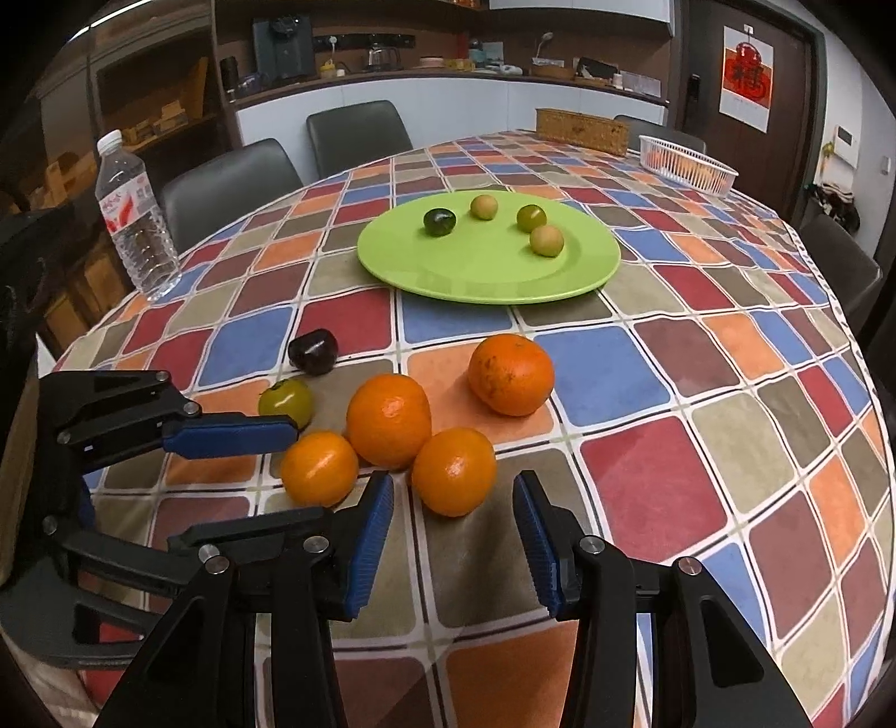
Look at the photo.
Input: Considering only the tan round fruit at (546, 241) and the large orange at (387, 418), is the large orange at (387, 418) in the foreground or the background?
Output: The foreground.
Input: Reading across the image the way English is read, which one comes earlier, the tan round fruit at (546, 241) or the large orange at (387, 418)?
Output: The large orange.
